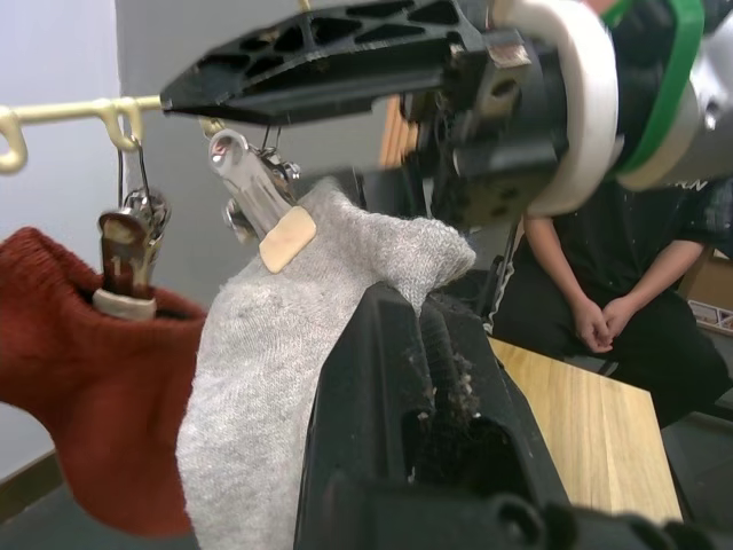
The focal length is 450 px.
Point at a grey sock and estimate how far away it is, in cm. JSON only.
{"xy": [300, 377], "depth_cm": 10.0}
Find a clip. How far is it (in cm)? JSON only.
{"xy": [253, 195], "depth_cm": 14.6}
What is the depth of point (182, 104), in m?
0.102
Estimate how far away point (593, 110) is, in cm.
11.7
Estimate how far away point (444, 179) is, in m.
0.134
